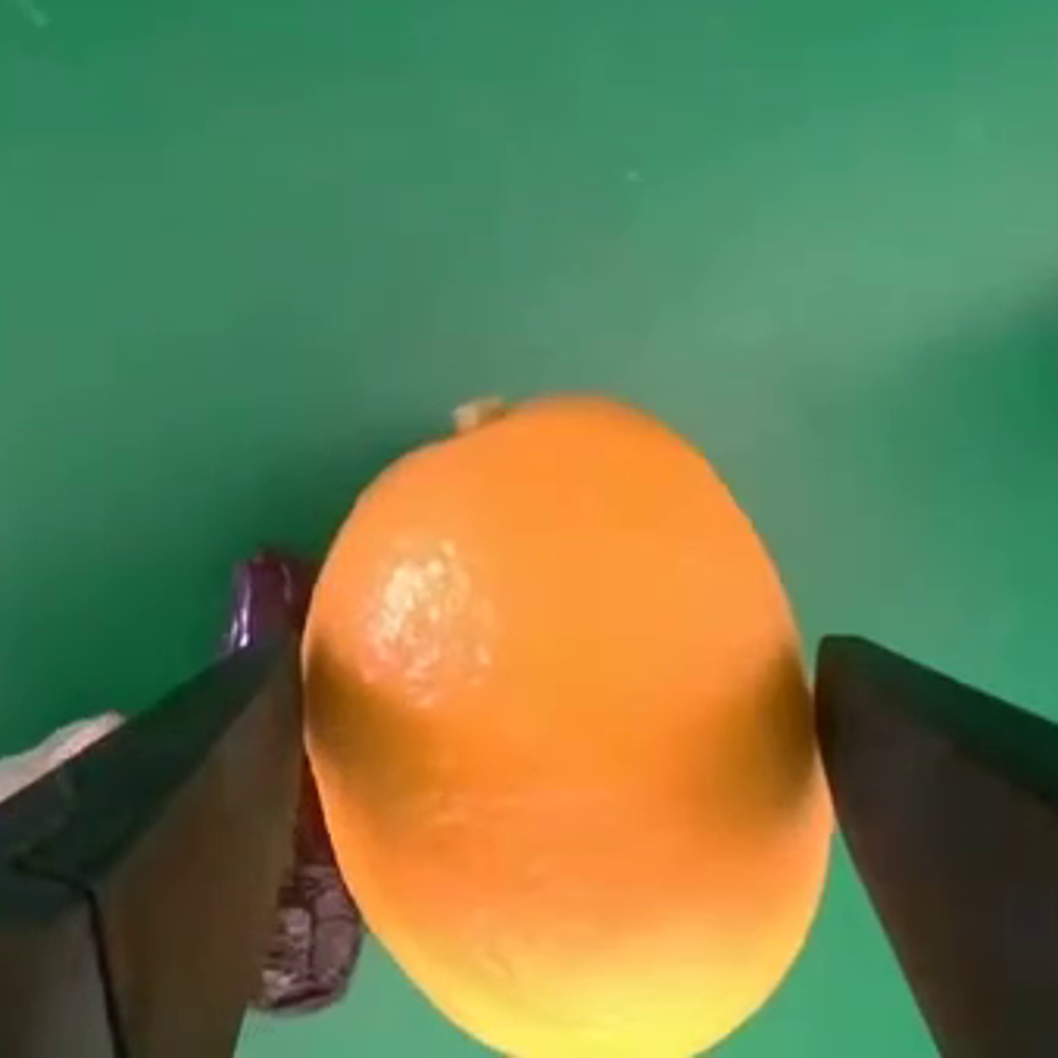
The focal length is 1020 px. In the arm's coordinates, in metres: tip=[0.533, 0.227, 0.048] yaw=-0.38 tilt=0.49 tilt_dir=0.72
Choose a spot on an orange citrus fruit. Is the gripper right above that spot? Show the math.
Orange citrus fruit: at (569, 713)
Going straight down, the gripper lands at: (561, 671)
Offset right in the image ≈ -0.005 m
Offset up in the image ≈ -0.003 m
Image right, in the arm's axes = (cos(yaw), sin(yaw)) = (cos(-0.38), sin(-0.38)) = (0.929, -0.371)
Image up, in the arm's axes = (-sin(yaw), cos(yaw)) = (0.371, 0.929)
Move = offset right × image right + offset up × image up = -0.005 × (0.929, -0.371) + (-0.003) × (0.371, 0.929) = (-0.006, -0.001) m
Goal = tip + move = (0.533, 0.227) + (-0.006, -0.001) = (0.527, 0.226) m
Distance to move = √((-0.006)² + (-0.001)²) = 0.006 m
Lined up (within 0.02 m)? 0.006 < 0.02, so yes
